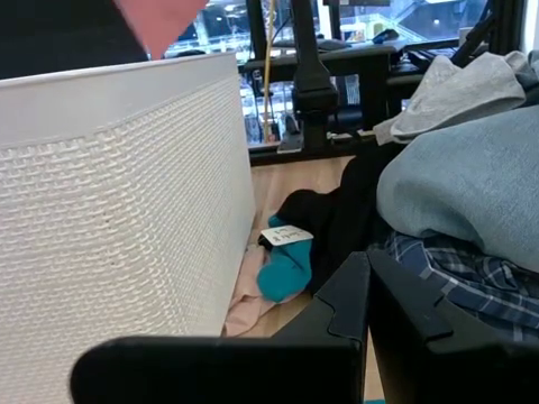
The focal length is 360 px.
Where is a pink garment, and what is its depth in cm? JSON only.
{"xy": [250, 304], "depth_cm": 35.4}
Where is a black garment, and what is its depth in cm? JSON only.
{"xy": [336, 214], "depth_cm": 40.9}
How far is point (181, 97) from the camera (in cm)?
25.6
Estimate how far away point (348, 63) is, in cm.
126.1
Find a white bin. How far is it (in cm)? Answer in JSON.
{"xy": [109, 202], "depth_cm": 18.6}
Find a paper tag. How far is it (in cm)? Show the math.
Position in the image: (285, 235)
Endpoints: (266, 238), (307, 231)
Apparent size = √((307 - 266)² + (238 - 231)²) = 42 px
Actual size ≈ 4.7 cm
Distance from the camera = focal length · actual size / apparent size = 360 · 4.7 / 42 = 40.3 cm
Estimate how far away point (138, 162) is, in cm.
19.7
